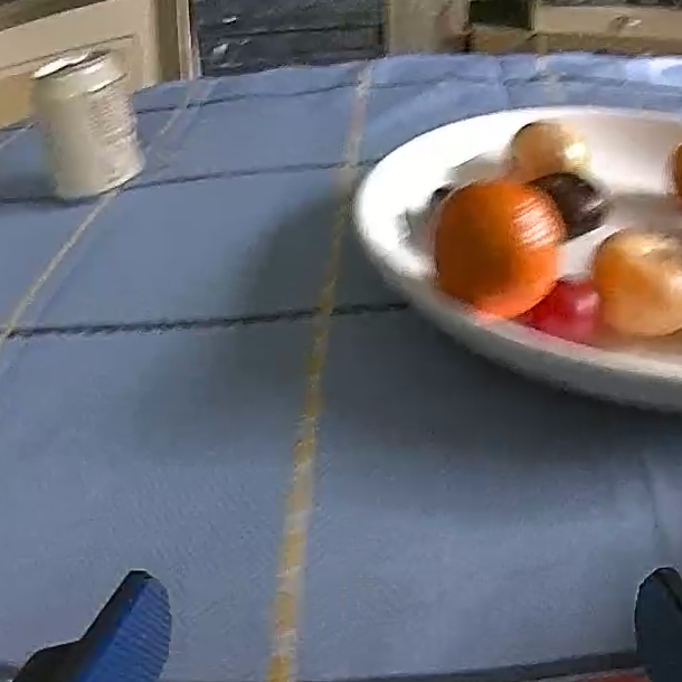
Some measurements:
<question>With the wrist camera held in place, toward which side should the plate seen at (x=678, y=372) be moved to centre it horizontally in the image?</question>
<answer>Left</answer>
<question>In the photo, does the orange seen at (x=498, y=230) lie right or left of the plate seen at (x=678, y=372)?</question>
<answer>Left</answer>
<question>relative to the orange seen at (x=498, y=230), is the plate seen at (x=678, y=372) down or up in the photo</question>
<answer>Down</answer>
